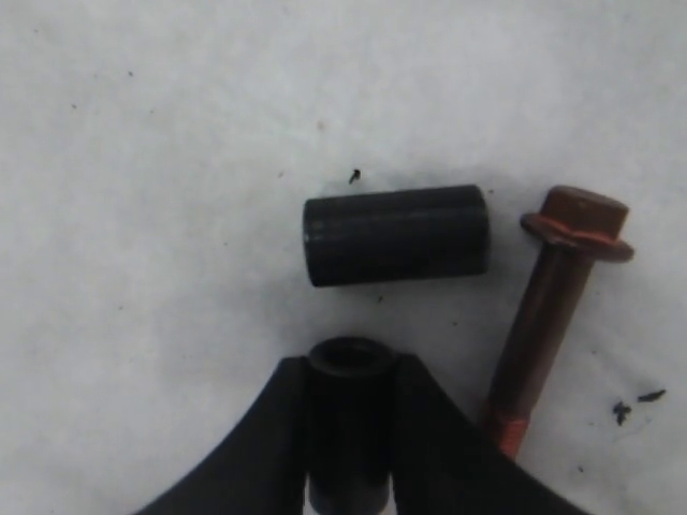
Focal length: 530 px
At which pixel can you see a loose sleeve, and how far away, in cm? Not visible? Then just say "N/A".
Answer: (x=396, y=235), 9.9 cm
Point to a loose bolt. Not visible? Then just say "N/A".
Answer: (x=553, y=311)
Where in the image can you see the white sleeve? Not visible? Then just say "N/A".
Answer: N/A
